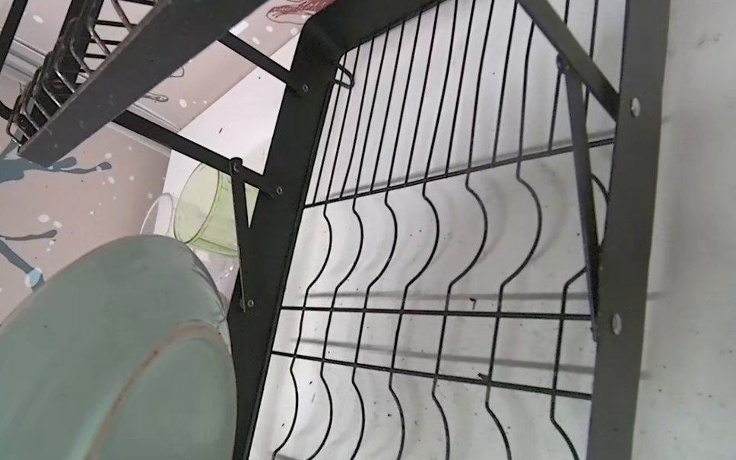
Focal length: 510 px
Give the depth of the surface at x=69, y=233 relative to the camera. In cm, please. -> 76 cm
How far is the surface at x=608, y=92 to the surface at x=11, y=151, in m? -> 0.80 m
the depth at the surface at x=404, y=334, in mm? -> 346 mm
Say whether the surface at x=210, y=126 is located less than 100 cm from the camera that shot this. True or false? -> True
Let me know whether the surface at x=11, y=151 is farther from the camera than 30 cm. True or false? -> True
